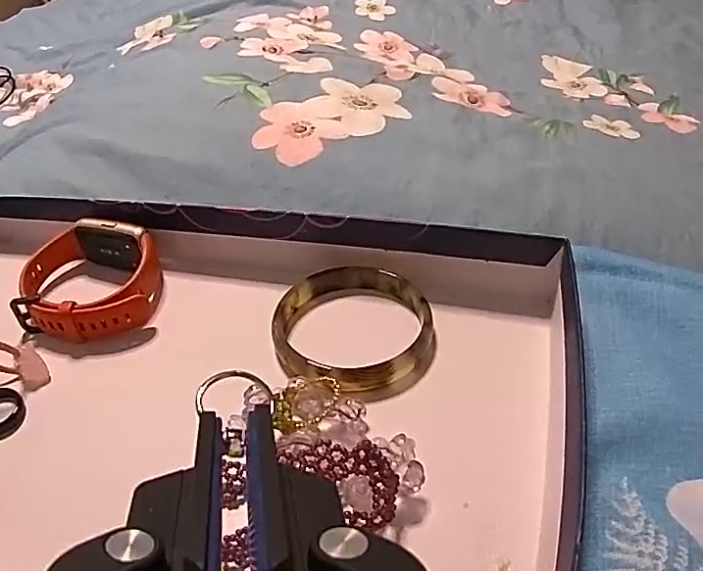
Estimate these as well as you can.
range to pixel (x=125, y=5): 101.8 centimeters.
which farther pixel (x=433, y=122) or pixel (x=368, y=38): Pixel (x=368, y=38).
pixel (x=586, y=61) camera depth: 72.9 centimeters.
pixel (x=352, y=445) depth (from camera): 17.7 centimeters.
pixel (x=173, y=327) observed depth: 24.1 centimeters.
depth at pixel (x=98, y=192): 45.9 centimeters.
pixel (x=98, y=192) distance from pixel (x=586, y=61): 63.6 centimeters.
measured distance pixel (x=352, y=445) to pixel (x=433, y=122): 38.8 centimeters.
